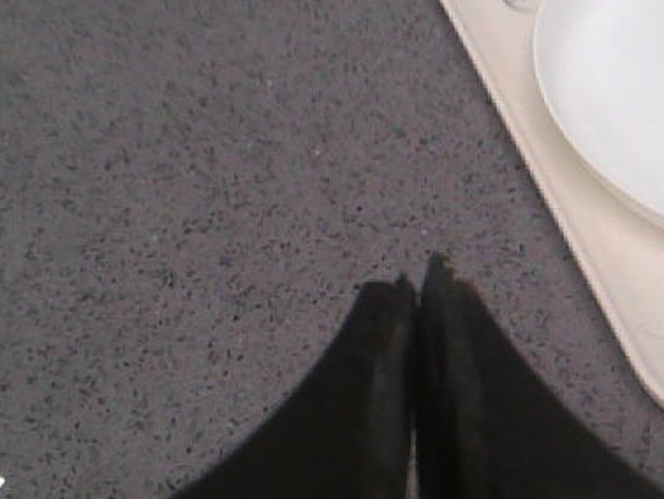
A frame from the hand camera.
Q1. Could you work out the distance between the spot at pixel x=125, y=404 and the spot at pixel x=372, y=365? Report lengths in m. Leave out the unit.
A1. 0.205

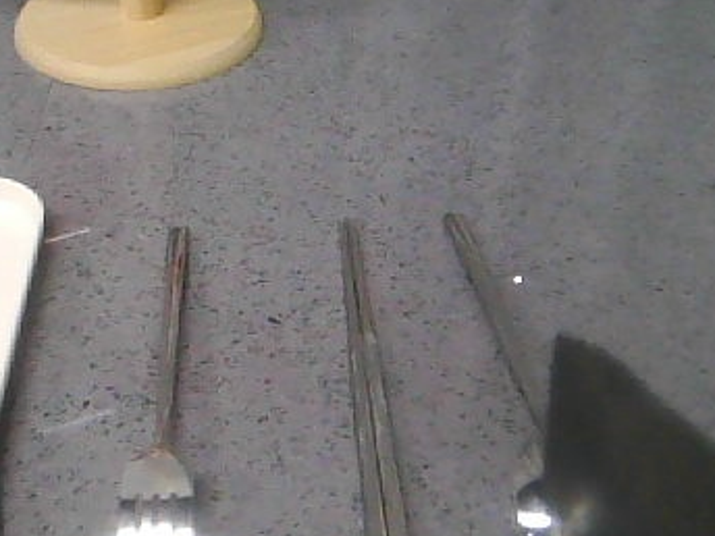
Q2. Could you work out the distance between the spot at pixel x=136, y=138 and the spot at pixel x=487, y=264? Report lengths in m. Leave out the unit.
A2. 0.193

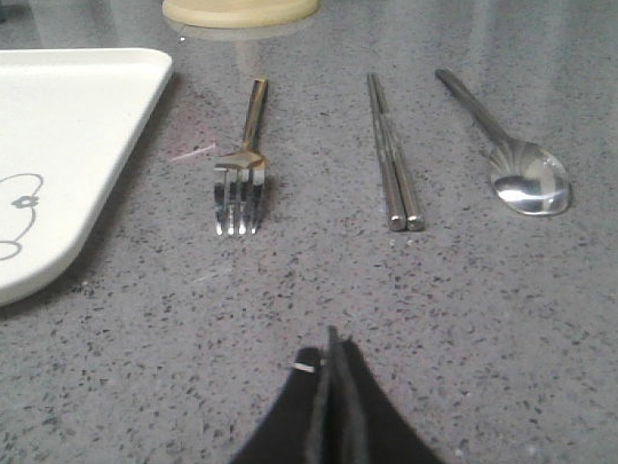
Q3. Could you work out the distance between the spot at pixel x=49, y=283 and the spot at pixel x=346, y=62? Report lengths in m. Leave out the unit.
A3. 0.280

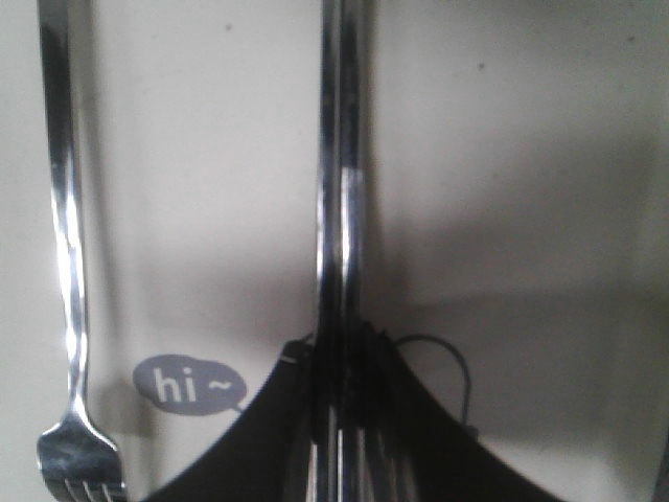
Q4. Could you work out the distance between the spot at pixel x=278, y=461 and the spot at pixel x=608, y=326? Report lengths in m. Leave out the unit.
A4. 0.084

